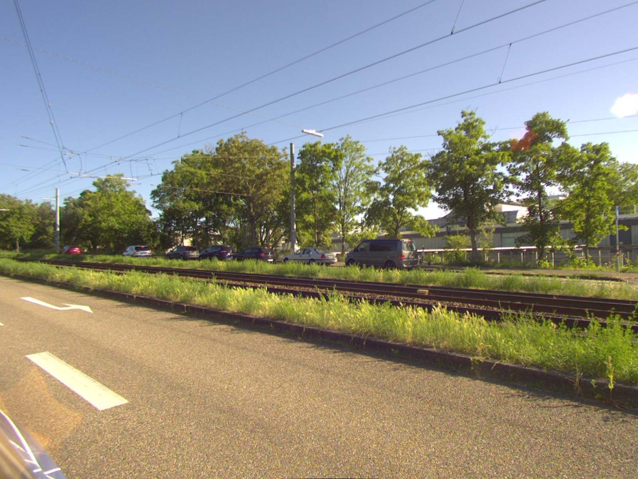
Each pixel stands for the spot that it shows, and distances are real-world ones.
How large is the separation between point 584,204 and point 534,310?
19.3 metres

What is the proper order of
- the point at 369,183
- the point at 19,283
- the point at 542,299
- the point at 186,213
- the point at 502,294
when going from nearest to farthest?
the point at 542,299, the point at 502,294, the point at 19,283, the point at 369,183, the point at 186,213

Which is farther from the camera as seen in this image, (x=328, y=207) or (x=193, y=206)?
(x=193, y=206)

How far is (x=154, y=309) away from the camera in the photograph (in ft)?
30.9

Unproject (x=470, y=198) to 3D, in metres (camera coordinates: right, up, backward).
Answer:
(9.43, 2.48, -24.29)

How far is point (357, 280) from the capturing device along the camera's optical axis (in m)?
15.5

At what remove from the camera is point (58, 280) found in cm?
1578

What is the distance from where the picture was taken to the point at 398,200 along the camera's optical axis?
32.5 metres

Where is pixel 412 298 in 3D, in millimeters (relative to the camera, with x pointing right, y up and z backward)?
(2449, -1506, -10325)

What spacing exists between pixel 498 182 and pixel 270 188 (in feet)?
80.8

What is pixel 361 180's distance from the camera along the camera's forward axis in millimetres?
42601

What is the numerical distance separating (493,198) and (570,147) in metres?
6.61

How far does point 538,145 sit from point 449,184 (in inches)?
296

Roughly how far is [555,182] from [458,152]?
6606 millimetres

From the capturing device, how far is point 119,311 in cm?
916

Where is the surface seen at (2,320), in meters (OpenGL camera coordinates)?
(-6.42, -1.60, -8.36)

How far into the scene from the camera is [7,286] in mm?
15829

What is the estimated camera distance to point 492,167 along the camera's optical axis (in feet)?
75.1

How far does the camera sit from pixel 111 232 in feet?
219

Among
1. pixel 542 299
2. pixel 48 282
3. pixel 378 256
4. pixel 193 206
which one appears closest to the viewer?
pixel 542 299

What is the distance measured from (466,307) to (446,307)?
0.60m
